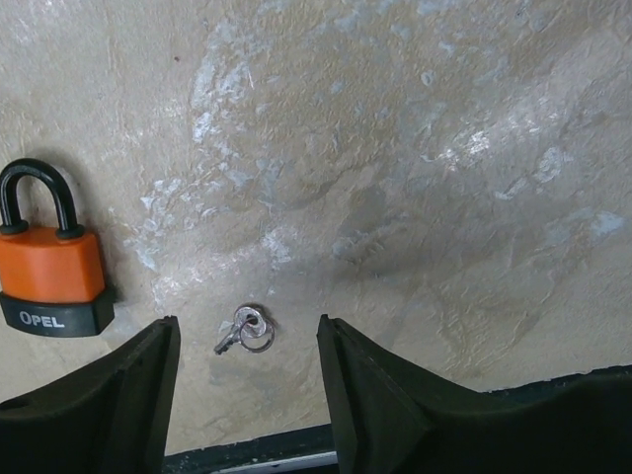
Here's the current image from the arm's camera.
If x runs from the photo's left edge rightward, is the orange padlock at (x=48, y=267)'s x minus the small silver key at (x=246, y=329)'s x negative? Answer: Yes.
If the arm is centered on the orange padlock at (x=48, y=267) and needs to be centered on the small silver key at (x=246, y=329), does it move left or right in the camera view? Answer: Right.
